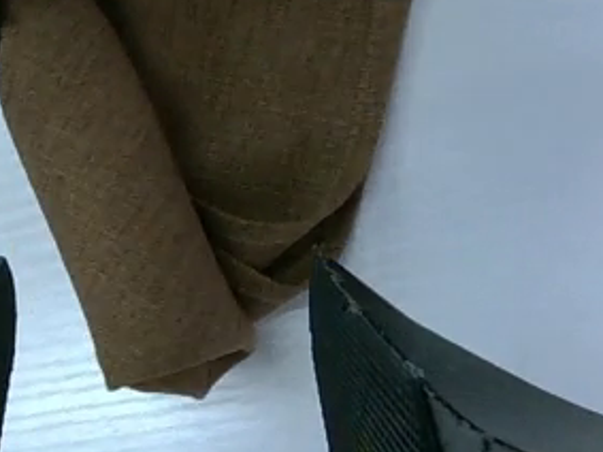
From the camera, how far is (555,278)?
240mm

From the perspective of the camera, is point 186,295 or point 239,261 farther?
point 239,261

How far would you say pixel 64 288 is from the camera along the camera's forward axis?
24.6 cm

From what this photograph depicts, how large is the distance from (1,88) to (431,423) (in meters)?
0.168

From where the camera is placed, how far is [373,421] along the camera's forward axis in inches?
4.32

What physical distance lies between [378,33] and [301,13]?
22mm

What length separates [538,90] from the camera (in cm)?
23.9

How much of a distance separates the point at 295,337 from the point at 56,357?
0.236 ft

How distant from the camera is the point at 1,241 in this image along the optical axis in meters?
0.247

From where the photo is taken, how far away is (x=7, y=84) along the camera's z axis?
0.215m

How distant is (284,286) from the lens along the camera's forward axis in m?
0.237

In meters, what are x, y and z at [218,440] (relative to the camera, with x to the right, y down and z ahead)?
(-0.025, 0.062, 0.245)

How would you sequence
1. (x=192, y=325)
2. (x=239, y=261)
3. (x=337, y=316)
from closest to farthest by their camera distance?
1. (x=337, y=316)
2. (x=192, y=325)
3. (x=239, y=261)

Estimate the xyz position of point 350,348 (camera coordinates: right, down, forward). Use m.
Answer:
(0.007, 0.017, 0.124)

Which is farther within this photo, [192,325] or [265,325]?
[265,325]

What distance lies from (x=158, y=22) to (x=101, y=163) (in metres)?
0.055

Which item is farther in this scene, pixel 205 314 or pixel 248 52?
pixel 248 52

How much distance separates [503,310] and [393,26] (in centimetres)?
8.4

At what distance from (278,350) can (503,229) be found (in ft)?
0.234

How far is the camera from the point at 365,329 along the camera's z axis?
0.395ft

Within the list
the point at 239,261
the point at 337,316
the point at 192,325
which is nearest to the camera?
the point at 337,316

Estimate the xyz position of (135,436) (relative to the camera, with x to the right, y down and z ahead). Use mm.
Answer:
(-49, 62, 246)

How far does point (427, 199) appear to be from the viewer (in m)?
0.241
